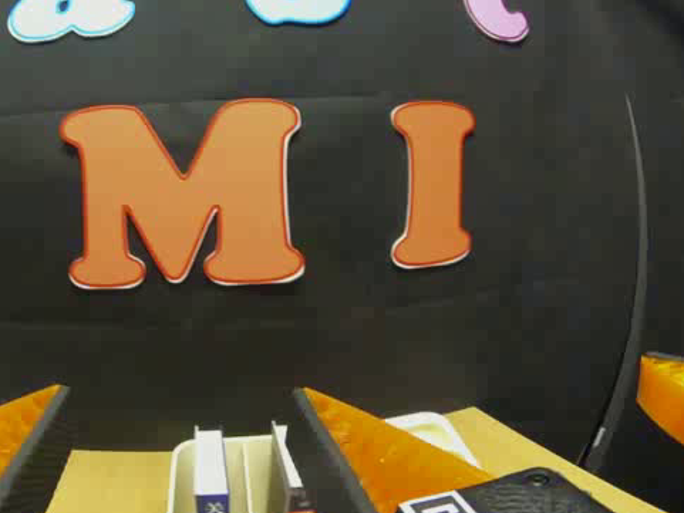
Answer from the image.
(1) Please determine whether point (50, 121) is closer to the camera than point (293, 53). Return a boolean.
Solution: True
(2) Please determine whether point (117, 4) is closer to the camera than point (488, 236). Return a boolean.
Solution: True
(3) Please give distance of point (117, 4) from point (293, 53). In cm, please. Number only.
Solution: 31.6
(4) How far away from the viewer does point (157, 378) sit in cm? Number only.
Solution: 70.0
